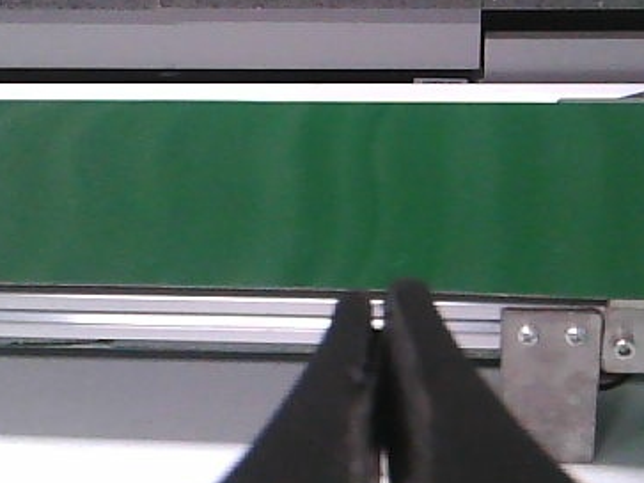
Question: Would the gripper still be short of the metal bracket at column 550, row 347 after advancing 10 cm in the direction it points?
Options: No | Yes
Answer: Yes

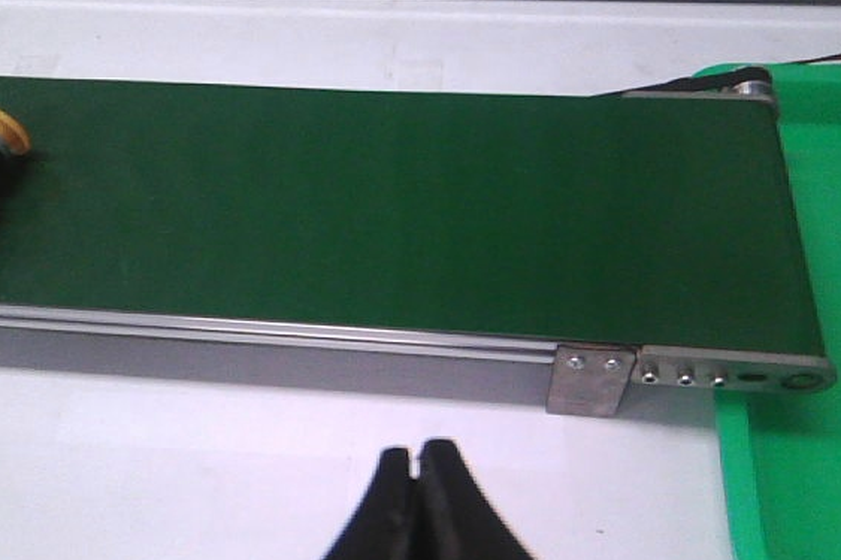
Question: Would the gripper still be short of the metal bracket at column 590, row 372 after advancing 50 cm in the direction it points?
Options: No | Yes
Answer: No

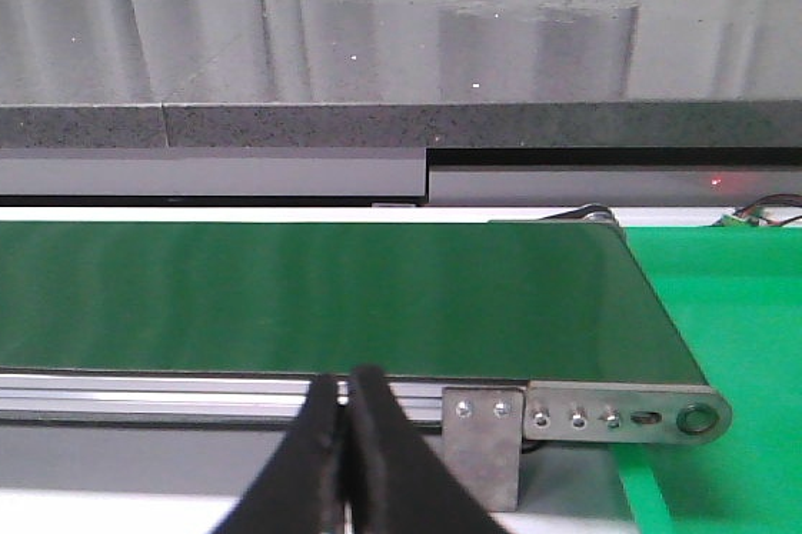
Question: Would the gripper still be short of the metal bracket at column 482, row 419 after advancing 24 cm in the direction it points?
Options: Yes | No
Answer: No

